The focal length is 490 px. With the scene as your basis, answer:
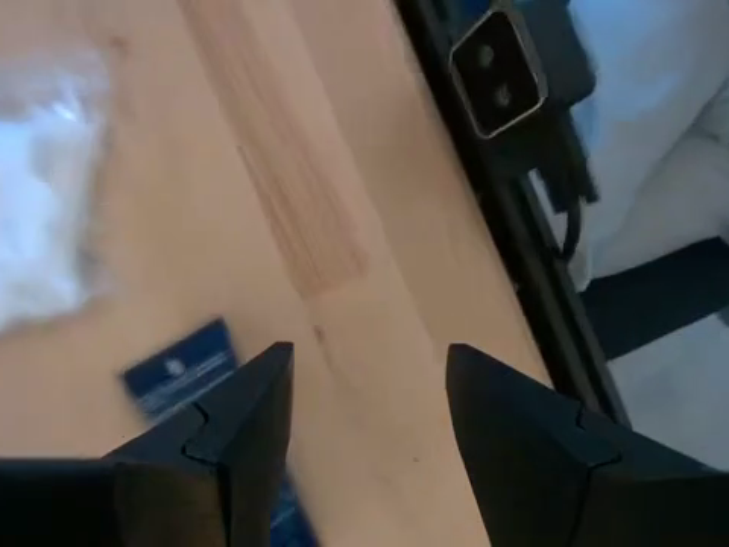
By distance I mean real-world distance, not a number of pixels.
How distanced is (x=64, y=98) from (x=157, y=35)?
0.05 meters

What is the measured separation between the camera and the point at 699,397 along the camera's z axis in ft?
3.45

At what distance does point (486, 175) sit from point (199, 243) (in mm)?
132

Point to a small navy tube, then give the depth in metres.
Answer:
(181, 365), 0.189 metres

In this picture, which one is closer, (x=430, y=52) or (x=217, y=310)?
(x=217, y=310)

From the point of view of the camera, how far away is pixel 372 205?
8.72 inches

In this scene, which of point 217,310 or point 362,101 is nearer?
point 217,310

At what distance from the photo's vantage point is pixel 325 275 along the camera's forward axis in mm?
213

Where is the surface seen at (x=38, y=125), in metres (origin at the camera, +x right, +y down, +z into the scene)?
(-0.123, -0.056, 0.175)

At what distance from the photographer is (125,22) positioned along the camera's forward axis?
0.657ft

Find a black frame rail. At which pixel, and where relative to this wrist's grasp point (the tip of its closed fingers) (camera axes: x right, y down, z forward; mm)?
(518, 228), offset (69, -41, 121)

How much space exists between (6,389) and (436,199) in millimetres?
195

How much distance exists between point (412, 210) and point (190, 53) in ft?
0.39

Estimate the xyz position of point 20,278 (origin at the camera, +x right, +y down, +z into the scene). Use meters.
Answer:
(-0.123, 0.002, 0.165)

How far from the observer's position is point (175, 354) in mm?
190

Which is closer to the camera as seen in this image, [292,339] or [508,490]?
[508,490]

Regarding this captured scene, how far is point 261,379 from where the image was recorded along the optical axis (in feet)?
0.27

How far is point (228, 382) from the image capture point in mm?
81

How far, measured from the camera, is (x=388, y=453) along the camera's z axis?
213 millimetres
